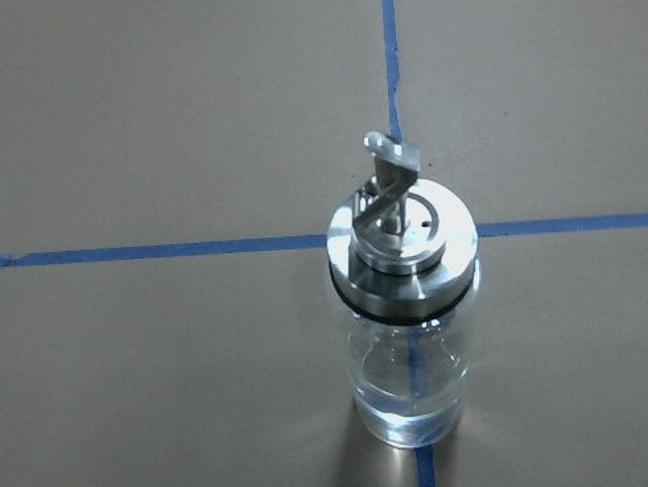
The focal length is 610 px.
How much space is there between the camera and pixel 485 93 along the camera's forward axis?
46.0cm

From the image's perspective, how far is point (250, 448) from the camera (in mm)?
339

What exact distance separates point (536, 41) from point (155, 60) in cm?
31.0

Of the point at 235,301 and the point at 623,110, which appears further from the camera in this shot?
the point at 623,110

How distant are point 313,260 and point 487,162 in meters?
0.142

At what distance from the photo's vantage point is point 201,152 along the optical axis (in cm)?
45.8

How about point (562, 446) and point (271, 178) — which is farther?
point (271, 178)

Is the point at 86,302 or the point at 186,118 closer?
the point at 86,302

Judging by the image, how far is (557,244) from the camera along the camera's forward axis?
38.5 centimetres

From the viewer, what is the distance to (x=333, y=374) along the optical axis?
0.356 m

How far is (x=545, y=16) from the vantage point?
49.6 centimetres

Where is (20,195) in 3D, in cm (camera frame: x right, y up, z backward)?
(-21.7, 3.4, -45.4)

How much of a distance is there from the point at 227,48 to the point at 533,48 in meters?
0.248

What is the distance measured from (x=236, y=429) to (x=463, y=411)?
0.421 feet

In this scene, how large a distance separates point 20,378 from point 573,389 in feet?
1.070

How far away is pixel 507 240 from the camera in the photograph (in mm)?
390

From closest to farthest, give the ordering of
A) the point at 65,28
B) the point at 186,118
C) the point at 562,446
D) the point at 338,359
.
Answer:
the point at 562,446 < the point at 338,359 < the point at 186,118 < the point at 65,28

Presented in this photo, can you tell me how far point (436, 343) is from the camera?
8.95 inches

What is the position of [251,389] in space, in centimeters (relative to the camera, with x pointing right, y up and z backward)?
(-4.2, -8.5, -35.7)

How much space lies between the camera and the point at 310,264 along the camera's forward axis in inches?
15.64

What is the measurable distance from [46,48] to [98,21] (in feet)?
0.160

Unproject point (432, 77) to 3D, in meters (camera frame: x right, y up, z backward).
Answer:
(0.084, 0.129, -0.474)

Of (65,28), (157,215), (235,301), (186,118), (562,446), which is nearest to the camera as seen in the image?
(562,446)
